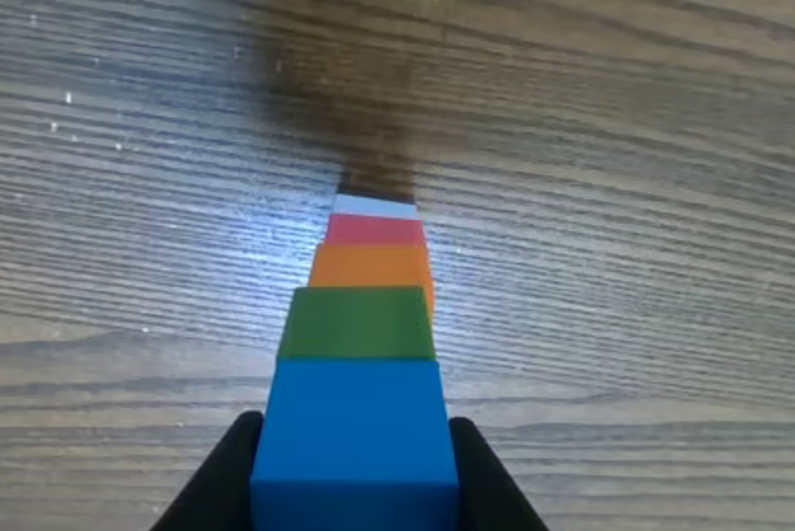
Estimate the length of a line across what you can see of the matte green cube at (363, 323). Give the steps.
Physical size ≈ 2.4 cm
Edge pixels: (287, 323), (429, 323)
Apparent size = 429 - 287 = 142 px
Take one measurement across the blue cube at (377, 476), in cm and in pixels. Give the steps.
Physical size ≈ 2.5 cm
Edge pixels: (252, 476), (457, 476)
Apparent size = 457 - 252 = 205 px
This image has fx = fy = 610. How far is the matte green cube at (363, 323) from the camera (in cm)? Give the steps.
Distance = focal length · physical size / apparent size = 610 · 2.4 / 142 = 10.3 cm
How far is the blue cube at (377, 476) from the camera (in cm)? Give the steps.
Distance = focal length · physical size / apparent size = 610 · 2.5 / 205 = 7.4 cm
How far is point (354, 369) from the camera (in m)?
0.093
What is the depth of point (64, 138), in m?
0.192
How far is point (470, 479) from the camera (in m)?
0.075
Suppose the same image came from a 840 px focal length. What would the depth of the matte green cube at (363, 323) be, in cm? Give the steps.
Distance = focal length · physical size / apparent size = 840 · 2.4 / 142 = 14.2 cm
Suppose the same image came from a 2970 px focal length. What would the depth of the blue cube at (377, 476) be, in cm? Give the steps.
Distance = focal length · physical size / apparent size = 2970 · 2.5 / 205 = 36.2 cm
